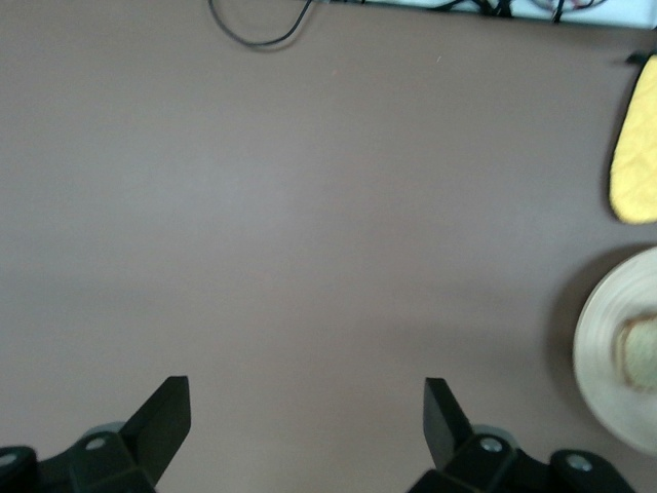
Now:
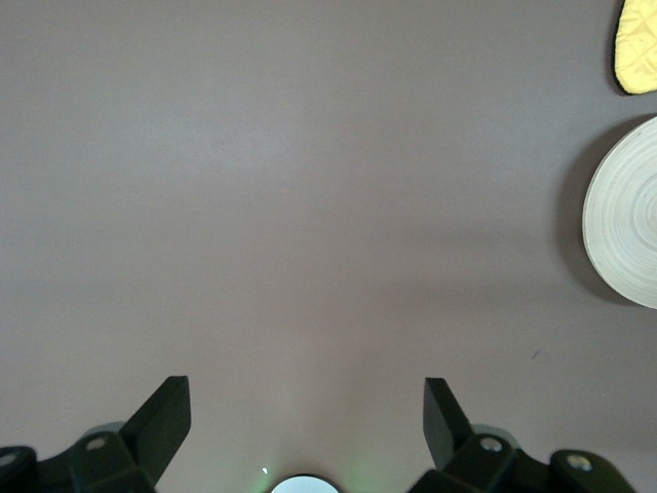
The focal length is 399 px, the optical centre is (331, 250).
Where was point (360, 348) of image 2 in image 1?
[328, 457]
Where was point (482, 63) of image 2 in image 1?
[478, 175]
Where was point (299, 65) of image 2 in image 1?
[295, 158]
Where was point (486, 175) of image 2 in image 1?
[475, 287]
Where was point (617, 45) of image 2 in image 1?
[612, 175]
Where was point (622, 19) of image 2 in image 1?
[618, 148]
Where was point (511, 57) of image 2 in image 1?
[507, 173]
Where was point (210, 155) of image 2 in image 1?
[195, 236]
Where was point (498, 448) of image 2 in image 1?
on the gripper
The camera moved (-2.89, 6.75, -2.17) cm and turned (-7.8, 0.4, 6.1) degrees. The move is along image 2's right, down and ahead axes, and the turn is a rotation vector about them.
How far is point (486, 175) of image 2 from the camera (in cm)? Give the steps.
Match in image 1: (475, 287)
Lens distortion: small
With the camera's turn undone = (475, 287) rotated by (7.8, -0.4, -6.1) degrees = (472, 217)
Shift in y = 217 - 175 = 42 px
Pixels from centre = 217 - 250 = -33 px
Depth = (focal length · move down - pixels from centre · move ahead) / shift = (399 · 6.75 - (-33) · (-2.17)) / 42 = (2693.25 - 71.61) / 42 = 2621.64 / 42 = 62.4 cm
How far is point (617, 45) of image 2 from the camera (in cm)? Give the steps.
Match in image 1: (612, 175)
Lens distortion: small
With the camera's turn undone = (612, 175) rotated by (7.8, -0.4, -6.1) degrees = (606, 87)
Shift in y = 87 - 45 = 42 px
Pixels from centre = 87 - 250 = -163 px
Depth = (focal length · move down - pixels from centre · move ahead) / shift = (399 · 6.75 - (-163) · (-2.17)) / 42 = (2693.25 - 353.71) / 42 = 2339.54 / 42 = 55.7 cm
